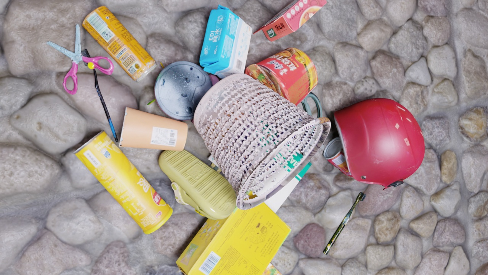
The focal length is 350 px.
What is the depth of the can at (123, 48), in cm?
67.4
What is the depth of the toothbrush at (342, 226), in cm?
89.3
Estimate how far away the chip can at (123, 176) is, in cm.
68.4
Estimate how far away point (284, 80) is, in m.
0.704
